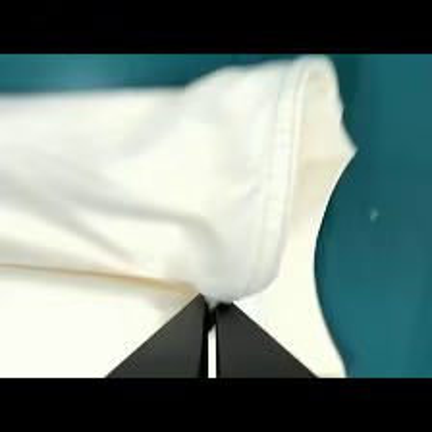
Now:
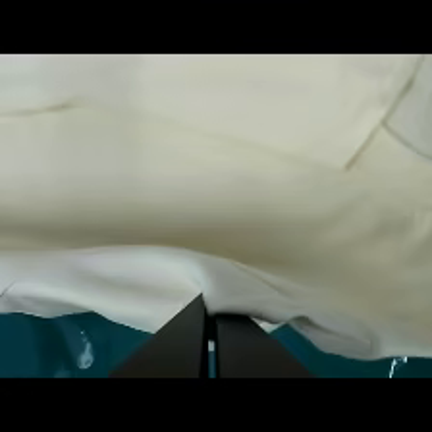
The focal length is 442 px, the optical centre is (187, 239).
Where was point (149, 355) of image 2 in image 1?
on the gripper
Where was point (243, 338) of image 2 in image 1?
on the gripper
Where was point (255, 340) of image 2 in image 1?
on the gripper
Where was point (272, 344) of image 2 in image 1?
on the gripper
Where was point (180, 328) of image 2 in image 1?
on the gripper
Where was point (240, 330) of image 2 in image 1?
on the gripper
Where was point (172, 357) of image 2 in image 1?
on the gripper
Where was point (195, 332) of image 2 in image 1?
on the gripper
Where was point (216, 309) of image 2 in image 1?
on the gripper
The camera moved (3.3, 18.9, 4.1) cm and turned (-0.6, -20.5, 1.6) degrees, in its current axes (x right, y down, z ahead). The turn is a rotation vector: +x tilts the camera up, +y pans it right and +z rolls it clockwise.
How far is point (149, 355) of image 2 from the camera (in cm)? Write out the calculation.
Same point in image 1: it moves with the camera, so can't triangulate
Depth: about 11.4 cm
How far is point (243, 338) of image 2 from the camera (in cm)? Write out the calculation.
Same point in image 1: it moves with the camera, so can't triangulate
Depth: about 12.4 cm
